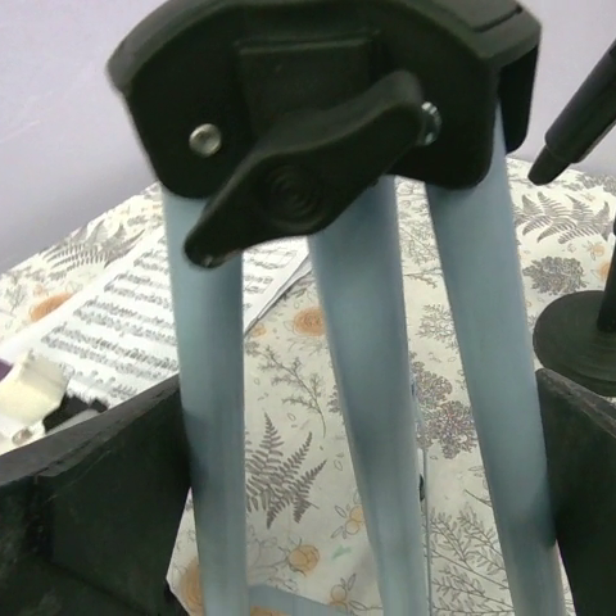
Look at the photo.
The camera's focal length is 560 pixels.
fingertip advance needed to reach the paper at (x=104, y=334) - 23.9 centimetres
sideways alignment to the tripod at (x=300, y=99) - left by 0.9 centimetres
the paper horizontal side vs hand - left
